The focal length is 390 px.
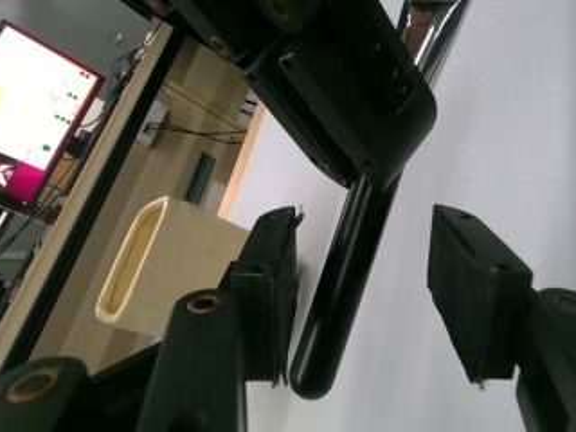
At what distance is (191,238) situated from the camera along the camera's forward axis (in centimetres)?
24.2

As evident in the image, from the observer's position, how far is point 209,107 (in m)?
1.61

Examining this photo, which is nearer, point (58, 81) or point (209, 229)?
point (209, 229)

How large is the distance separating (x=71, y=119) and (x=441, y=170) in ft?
5.78

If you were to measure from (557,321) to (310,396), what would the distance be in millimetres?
62

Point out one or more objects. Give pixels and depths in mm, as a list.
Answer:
- cup (171, 265): 234 mm

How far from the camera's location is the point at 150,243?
23.0cm

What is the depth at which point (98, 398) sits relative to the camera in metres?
0.07

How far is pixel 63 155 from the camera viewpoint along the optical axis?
1.73m

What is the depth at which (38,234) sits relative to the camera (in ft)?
6.30

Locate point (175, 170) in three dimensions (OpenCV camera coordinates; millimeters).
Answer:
(-419, -173, 1517)

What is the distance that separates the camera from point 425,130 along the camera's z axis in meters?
0.09

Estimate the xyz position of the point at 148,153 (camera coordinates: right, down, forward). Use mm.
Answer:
(-500, -225, 1465)

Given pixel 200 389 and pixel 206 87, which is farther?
pixel 206 87

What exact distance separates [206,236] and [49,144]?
1.66 metres

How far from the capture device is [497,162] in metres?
0.19

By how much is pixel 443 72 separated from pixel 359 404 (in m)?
0.21

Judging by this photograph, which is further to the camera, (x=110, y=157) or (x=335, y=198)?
(x=110, y=157)
